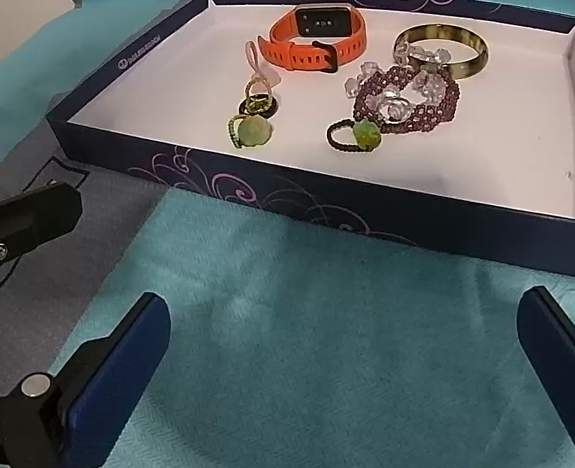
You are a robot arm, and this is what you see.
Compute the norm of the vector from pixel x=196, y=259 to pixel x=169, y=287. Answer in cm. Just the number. 1.7
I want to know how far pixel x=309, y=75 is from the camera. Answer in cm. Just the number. 25.3
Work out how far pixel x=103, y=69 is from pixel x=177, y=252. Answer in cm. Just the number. 15.5
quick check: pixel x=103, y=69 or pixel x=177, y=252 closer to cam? pixel x=177, y=252
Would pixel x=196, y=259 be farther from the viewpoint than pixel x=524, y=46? No.
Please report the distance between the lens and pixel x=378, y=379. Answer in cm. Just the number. 13.5
